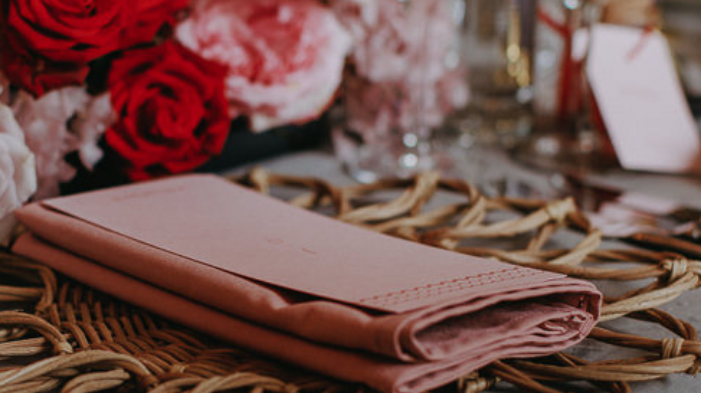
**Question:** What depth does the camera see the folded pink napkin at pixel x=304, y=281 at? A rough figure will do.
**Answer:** around 71 cm

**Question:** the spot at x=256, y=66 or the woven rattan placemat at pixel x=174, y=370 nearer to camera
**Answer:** the woven rattan placemat at pixel x=174, y=370

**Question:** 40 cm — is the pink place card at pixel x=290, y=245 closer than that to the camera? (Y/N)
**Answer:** N

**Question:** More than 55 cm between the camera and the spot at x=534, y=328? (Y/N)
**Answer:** Y

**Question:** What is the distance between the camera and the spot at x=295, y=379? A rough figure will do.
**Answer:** around 69 cm

